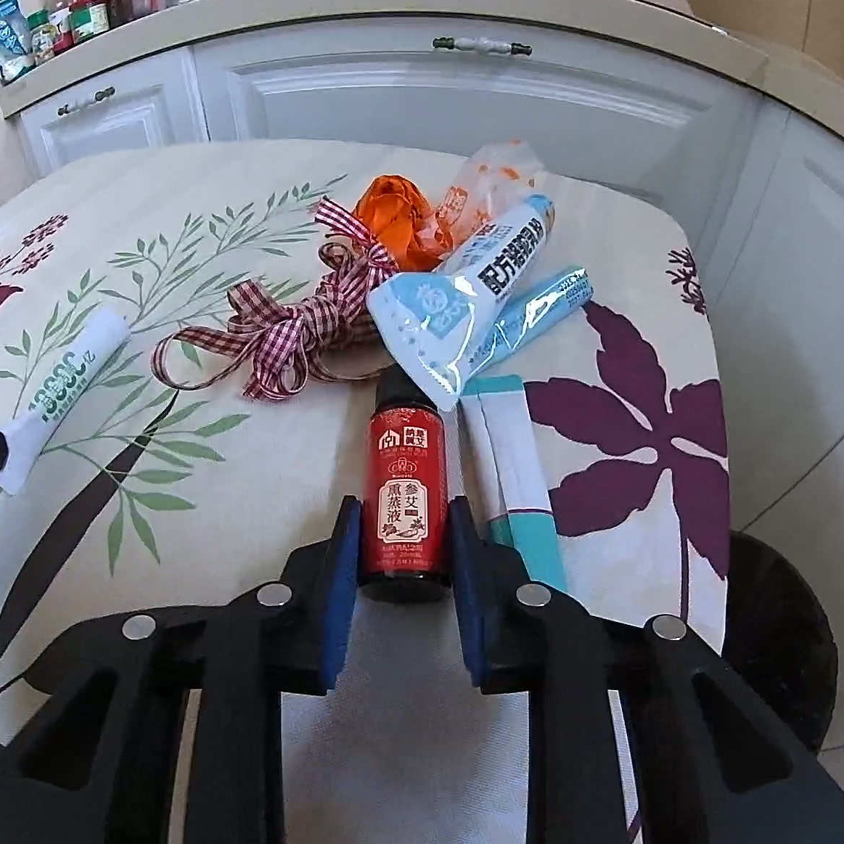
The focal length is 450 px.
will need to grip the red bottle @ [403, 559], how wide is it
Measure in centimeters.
Around 2.1 cm across.
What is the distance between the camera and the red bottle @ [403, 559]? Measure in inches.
It's about 4.0 in away.
